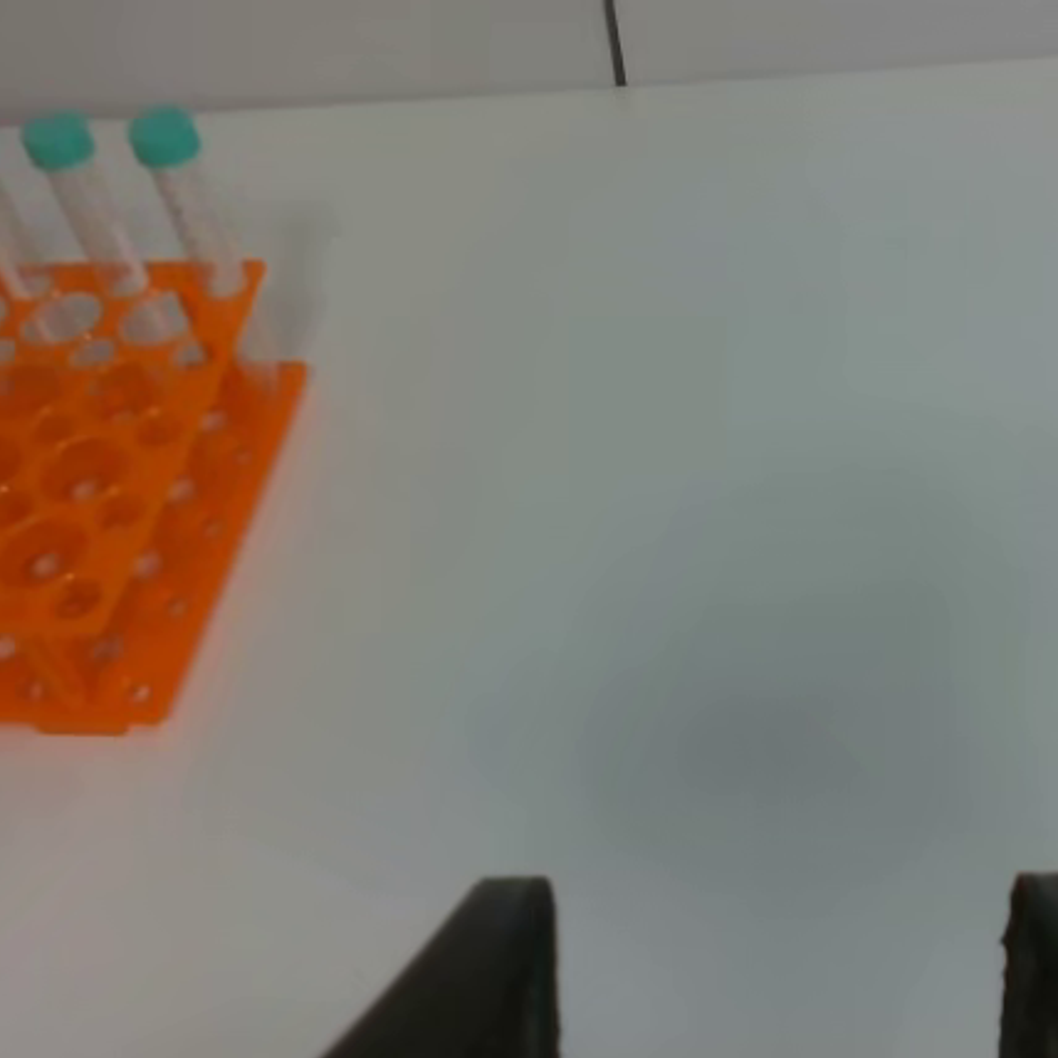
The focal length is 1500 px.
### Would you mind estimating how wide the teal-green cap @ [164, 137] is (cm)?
1.9cm

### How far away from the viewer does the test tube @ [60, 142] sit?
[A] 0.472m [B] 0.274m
A

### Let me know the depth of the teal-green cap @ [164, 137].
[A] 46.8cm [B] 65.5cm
A

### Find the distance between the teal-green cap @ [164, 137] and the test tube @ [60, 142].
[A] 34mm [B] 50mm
A

